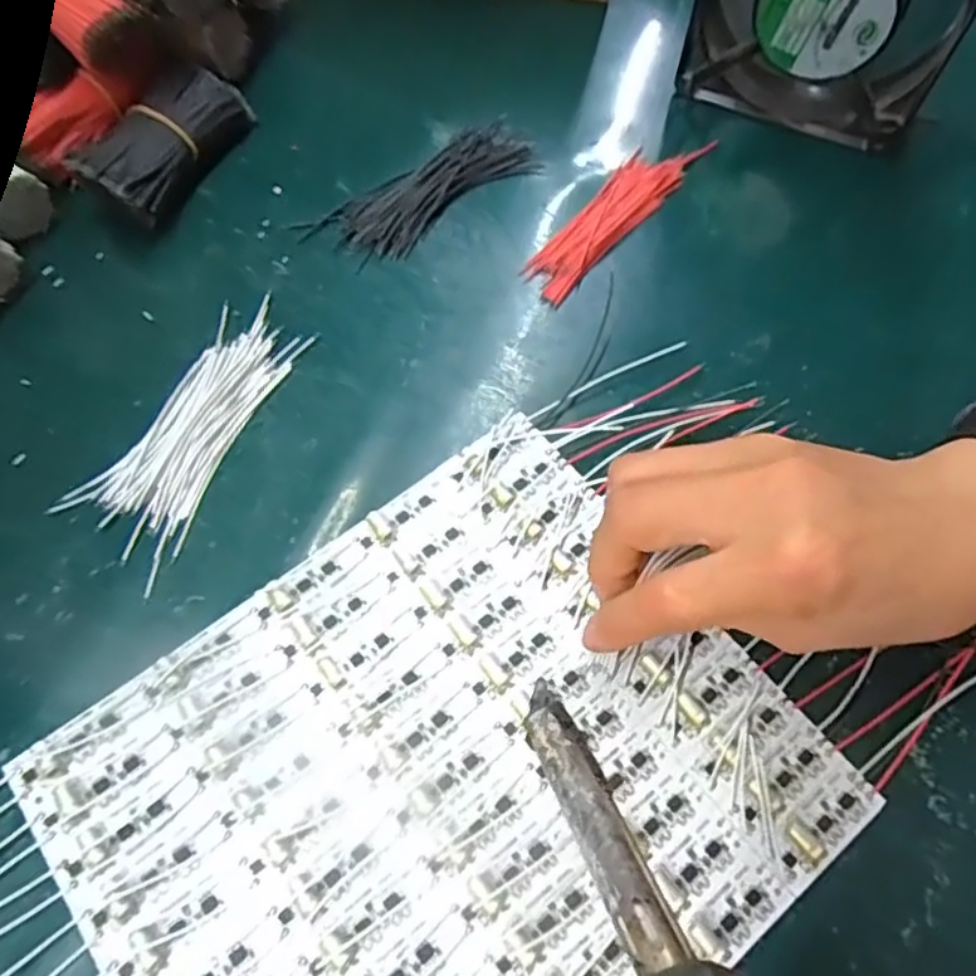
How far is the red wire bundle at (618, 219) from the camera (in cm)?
36.3
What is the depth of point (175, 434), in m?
0.307
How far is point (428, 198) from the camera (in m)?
0.361
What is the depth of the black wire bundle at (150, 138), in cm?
36.2
